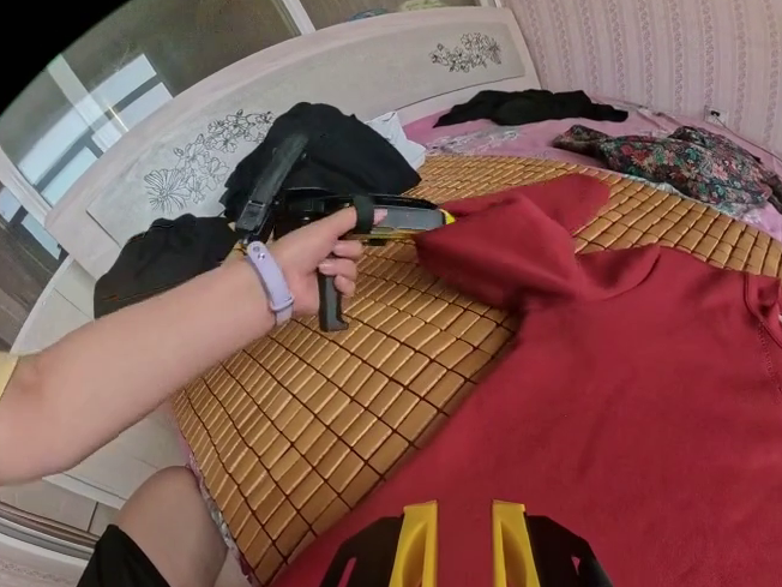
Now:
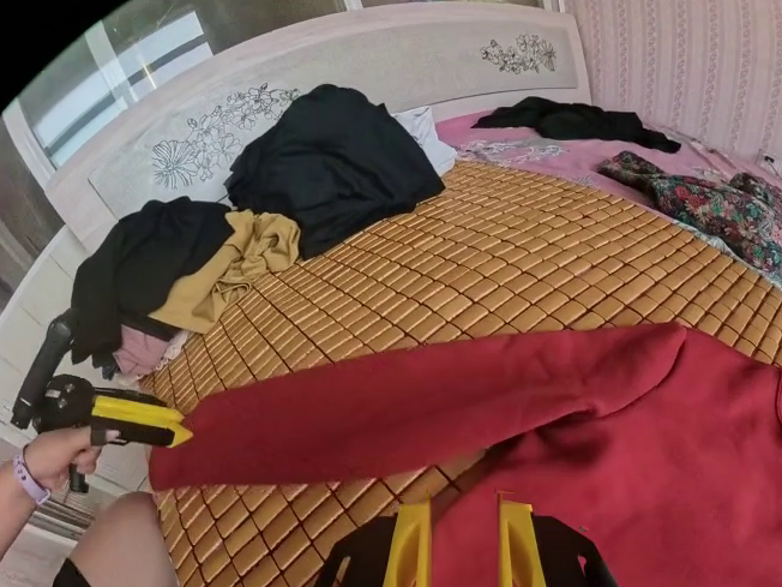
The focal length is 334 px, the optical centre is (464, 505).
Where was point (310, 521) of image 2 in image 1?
[347, 434]
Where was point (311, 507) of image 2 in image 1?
[346, 424]
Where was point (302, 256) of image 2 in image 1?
hidden
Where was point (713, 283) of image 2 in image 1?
[664, 217]
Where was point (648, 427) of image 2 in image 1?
[619, 319]
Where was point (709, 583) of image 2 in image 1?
[699, 428]
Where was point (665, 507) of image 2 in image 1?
[646, 374]
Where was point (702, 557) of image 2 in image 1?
[687, 408]
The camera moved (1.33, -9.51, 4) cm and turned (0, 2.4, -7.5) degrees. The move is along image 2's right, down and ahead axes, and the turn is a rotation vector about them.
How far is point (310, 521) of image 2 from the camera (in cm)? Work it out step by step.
In image 1: (347, 434)
Lens distortion: too large to triangulate
Depth by eye ≈ 25.7 cm
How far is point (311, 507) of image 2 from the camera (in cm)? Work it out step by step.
In image 1: (346, 424)
Lens distortion: too large to triangulate
Depth by eye ≈ 26.2 cm
